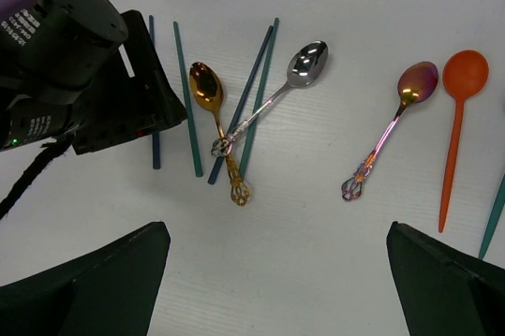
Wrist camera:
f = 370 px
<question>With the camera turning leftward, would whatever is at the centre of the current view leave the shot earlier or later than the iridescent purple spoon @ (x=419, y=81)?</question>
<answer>later</answer>
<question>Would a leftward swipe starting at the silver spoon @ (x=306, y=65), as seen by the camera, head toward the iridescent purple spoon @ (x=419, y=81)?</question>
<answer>no</answer>
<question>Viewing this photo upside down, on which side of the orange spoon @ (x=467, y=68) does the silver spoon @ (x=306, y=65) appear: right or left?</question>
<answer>right</answer>
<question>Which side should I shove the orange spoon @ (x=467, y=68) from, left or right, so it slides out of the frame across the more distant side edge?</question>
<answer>right</answer>
